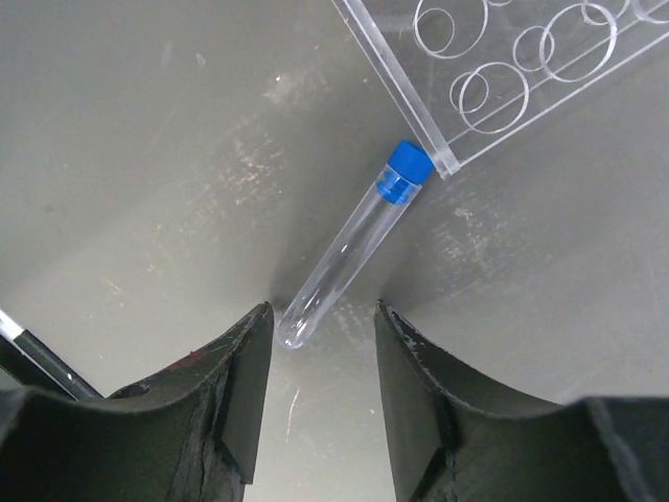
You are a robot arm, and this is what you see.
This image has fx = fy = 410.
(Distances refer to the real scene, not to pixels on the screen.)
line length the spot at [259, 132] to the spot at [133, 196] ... 2.0 inches.
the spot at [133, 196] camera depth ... 5.5 inches.
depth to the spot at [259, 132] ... 5.0 inches.
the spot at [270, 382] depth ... 6.7 inches.
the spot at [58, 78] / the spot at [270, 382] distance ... 5.1 inches.
